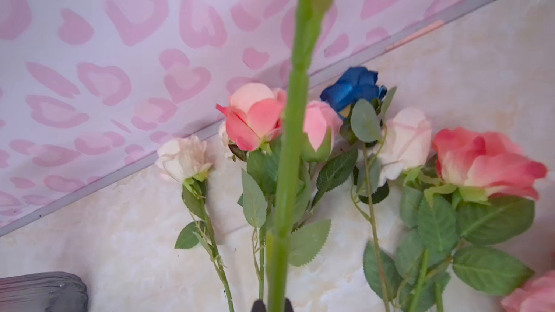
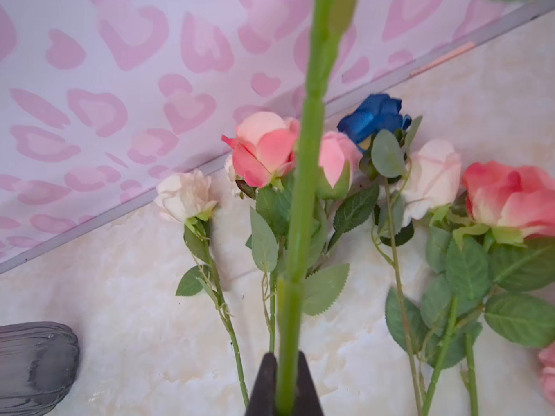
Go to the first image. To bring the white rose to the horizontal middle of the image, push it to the right.
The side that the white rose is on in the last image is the left.
